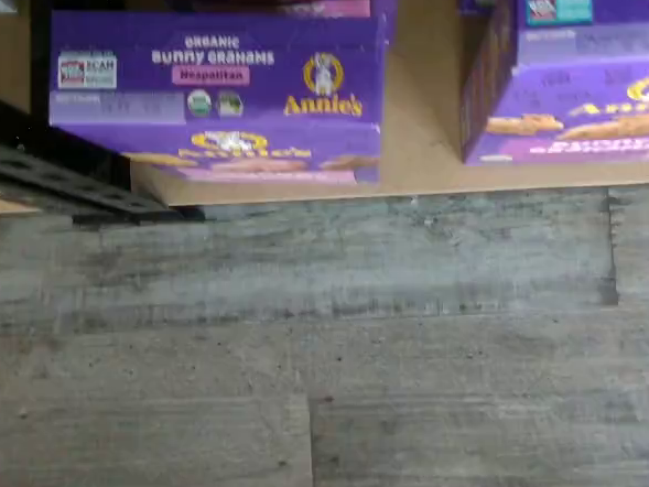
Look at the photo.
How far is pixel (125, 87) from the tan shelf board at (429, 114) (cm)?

24.7 centimetres

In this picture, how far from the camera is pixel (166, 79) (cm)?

27.0 centimetres

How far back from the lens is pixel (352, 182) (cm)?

44.6 centimetres

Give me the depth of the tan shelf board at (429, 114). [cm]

46.3 centimetres

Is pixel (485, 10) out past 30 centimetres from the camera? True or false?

true

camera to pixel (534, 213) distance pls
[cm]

52.0 centimetres

